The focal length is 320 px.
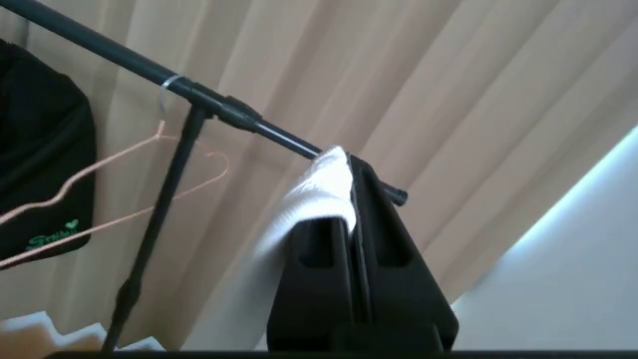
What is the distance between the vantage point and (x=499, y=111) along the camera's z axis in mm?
894

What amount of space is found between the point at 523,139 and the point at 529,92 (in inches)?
5.19

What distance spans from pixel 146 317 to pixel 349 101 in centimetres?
117.3

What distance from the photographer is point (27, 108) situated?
0.513m

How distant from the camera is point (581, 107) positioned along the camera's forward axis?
0.864 meters

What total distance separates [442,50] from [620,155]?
59.8cm

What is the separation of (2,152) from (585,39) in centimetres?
125.3

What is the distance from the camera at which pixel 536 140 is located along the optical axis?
906 millimetres

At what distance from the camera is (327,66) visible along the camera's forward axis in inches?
32.05

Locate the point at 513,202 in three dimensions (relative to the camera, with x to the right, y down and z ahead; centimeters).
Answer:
(62.9, 6.9, 101.3)

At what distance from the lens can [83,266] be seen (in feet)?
3.596

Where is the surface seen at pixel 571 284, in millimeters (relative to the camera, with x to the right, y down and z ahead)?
(729, 296, 902)

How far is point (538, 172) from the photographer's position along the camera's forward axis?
95.4 cm

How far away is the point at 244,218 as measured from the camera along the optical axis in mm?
1040

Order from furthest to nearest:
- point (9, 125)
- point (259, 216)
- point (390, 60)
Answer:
point (259, 216) → point (390, 60) → point (9, 125)

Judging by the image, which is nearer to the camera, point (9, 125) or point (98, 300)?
point (9, 125)

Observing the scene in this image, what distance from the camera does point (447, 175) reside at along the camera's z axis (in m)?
0.991

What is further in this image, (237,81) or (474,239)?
(474,239)

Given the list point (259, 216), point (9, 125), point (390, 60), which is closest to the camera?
point (9, 125)

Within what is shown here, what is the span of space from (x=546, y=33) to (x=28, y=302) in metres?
1.856

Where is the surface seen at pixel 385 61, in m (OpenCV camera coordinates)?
(0.174, -0.306, 0.813)

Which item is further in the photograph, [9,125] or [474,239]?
[474,239]

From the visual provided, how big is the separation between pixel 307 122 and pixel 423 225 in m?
0.539
